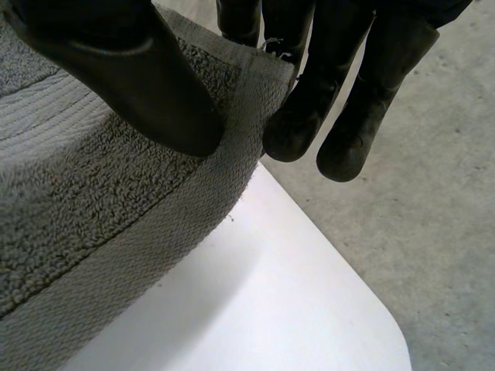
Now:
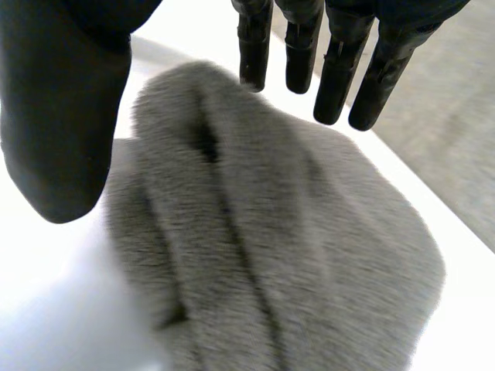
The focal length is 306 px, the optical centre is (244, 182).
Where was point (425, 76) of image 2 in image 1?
out of view
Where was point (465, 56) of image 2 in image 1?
out of view
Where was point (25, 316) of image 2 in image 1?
out of view
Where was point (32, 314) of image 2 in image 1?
out of view
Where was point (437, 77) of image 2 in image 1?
out of view
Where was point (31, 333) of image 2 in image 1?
out of view
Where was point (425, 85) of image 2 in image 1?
out of view
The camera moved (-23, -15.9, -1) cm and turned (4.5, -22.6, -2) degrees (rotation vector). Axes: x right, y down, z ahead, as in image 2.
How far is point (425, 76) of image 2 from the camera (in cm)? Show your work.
In image 1: out of view, so can't triangulate
Estimated depth ≈ 57.5 cm
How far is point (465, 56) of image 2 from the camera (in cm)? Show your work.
In image 1: out of view, so can't triangulate
Estimated depth ≈ 53.1 cm
